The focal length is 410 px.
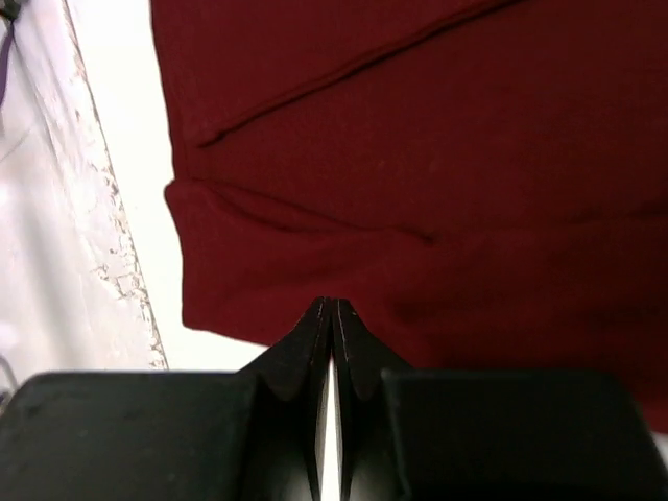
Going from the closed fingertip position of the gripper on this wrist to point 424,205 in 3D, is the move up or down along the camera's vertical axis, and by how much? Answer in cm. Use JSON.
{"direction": "up", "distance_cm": 3.8}

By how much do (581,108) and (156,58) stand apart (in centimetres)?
23.1

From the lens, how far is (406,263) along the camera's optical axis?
165mm

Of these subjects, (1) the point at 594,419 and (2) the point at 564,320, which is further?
(2) the point at 564,320

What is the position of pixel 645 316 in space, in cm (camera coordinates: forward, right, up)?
(12.6, 9.8, -2.1)

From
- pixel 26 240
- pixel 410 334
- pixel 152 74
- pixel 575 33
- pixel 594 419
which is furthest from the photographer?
pixel 26 240

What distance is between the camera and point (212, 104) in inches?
8.52

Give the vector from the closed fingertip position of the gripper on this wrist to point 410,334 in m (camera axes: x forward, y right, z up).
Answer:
(0.024, 0.034, -0.015)

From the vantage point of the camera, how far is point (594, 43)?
117mm

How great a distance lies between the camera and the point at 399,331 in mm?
176

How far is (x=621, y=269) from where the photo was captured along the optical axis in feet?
0.412

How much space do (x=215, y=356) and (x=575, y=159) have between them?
0.765ft

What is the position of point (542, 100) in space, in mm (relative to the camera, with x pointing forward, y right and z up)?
(128, 67, 47)

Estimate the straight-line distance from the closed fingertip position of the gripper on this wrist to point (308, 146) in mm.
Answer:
77

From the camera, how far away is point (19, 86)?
1.227 feet

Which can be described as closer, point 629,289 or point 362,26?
point 629,289

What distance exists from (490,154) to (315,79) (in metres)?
0.081

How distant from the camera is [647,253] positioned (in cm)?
12.0

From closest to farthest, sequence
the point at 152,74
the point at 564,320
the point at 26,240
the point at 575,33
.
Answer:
1. the point at 575,33
2. the point at 564,320
3. the point at 152,74
4. the point at 26,240

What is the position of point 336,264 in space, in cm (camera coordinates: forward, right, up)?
(18.7, 0.3, -0.7)

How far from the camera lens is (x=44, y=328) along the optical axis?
1.549ft

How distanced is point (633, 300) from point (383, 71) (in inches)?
4.57

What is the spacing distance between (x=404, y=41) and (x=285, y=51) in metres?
0.058

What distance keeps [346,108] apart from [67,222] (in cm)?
32.0

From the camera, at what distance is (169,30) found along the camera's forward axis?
0.224 m

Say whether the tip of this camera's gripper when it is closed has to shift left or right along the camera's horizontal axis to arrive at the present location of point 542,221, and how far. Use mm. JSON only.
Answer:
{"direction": "right", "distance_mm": 70}

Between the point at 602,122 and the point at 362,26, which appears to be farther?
the point at 362,26
